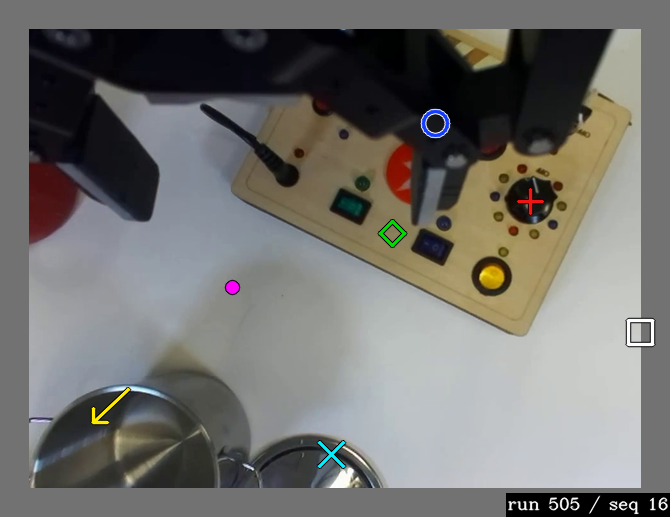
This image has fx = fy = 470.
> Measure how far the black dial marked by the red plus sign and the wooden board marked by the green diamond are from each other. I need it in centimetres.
8
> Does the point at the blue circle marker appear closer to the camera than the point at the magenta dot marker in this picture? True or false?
true
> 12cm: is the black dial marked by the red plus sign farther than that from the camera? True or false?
true
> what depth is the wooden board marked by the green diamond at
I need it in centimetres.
27
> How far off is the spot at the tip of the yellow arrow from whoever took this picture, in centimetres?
27
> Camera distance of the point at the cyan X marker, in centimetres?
29
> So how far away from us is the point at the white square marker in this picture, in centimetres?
28
